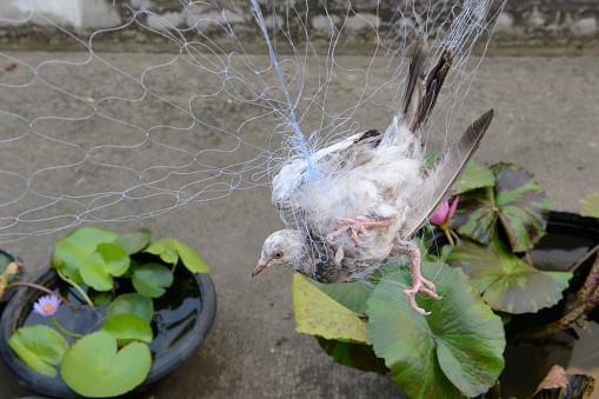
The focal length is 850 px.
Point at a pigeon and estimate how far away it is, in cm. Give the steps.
Position in the image: (370, 192)
Opposite edges: (254, 274), (452, 55)
Span in the image = sqrt((452 - 254)^2 + (274 - 55)^2) = 295 px
True span: about 30.9 cm
Depth = focal length * true span / span in the image = 850 * 30.9 / 295 = 89.0 cm
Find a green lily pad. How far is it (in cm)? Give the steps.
Position in the image: (508, 278)
Opposite edges: (451, 253), (559, 299)
Span in the image = sqrt((559 - 451)^2 + (299 - 253)^2) = 117 px
True span: about 17.2 cm
Depth = focal length * true span / span in the image = 850 * 17.2 / 117 = 125.0 cm
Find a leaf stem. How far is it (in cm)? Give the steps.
Position in the image: (38, 287)
Opposite edges: (8, 284), (70, 303)
Span in the image = sqrt((70 - 8)^2 + (303 - 284)^2) = 65 px
True span: about 10.3 cm
Depth = focal length * true span / span in the image = 850 * 10.3 / 65 = 134.7 cm
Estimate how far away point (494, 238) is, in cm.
131.9
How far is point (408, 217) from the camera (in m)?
0.90
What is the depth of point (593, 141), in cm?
184.8
